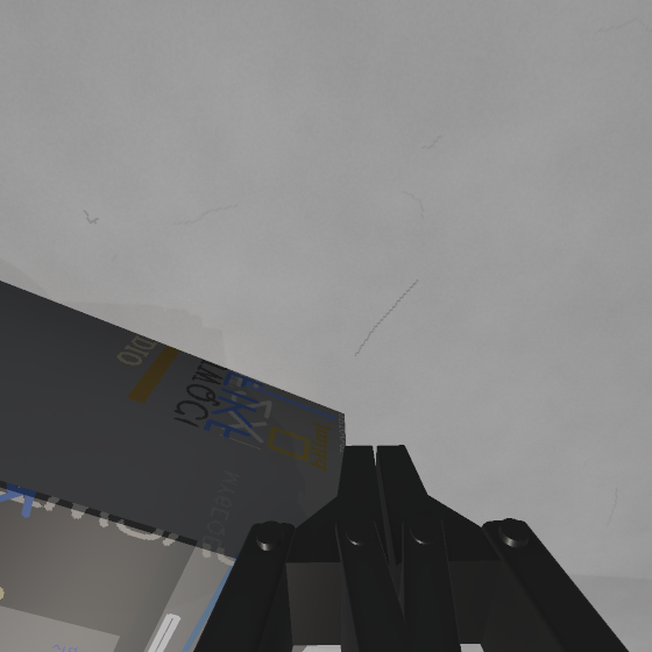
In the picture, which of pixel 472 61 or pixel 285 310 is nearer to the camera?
pixel 472 61

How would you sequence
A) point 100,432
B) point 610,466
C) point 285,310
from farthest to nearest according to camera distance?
point 610,466 > point 285,310 > point 100,432

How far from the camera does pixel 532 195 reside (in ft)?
0.379

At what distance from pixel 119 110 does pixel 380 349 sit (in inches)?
4.02

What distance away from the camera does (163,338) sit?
0.447 ft

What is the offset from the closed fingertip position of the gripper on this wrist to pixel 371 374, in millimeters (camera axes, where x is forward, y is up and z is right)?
(45, 21, 5)

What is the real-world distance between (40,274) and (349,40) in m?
0.113

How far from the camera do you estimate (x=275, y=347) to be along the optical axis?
137mm

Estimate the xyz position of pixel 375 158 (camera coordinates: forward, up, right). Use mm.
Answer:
(112, 46, 14)

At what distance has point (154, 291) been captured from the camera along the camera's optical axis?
0.129 meters

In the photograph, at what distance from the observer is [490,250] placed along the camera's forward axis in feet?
0.402

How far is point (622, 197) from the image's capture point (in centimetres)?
11.5

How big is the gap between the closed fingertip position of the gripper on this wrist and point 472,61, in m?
0.107

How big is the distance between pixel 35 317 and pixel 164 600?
0.282 ft

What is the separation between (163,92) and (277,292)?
0.061 metres

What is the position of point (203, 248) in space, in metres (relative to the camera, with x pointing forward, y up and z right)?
(0.123, 0.023, -0.037)

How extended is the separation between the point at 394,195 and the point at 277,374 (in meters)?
0.070

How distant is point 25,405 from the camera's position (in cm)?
9.4

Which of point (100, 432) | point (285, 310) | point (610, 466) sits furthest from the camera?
point (610, 466)

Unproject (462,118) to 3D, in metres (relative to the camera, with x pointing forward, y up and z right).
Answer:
(0.107, 0.055, 0.036)

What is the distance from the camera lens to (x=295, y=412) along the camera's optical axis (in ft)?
0.446

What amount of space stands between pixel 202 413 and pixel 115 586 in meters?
0.043

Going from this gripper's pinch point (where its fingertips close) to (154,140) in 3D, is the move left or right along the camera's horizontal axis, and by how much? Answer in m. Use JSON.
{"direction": "left", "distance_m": 0.058}

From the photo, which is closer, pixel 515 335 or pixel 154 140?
pixel 154 140

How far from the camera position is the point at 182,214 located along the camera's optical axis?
119 mm

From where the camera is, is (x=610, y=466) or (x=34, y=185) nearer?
(x=34, y=185)
